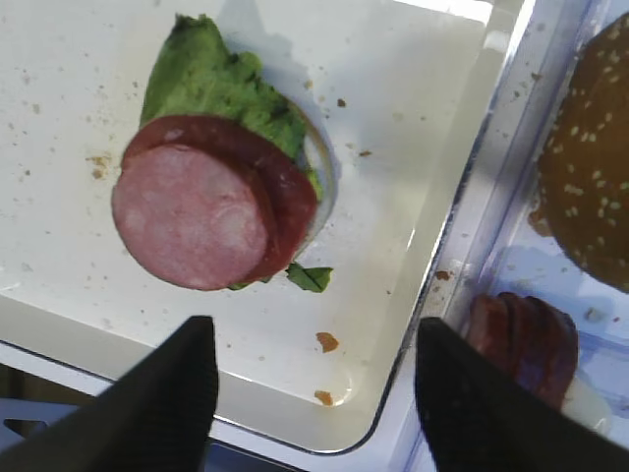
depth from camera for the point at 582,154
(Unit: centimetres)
approx. 14.8 cm
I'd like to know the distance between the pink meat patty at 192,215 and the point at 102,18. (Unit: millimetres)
approx. 109 mm
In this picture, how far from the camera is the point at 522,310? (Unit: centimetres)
approx. 18.6 cm
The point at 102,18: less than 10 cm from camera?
no
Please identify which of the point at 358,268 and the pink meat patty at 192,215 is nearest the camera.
the pink meat patty at 192,215
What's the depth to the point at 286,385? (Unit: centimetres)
approx. 26.2 cm
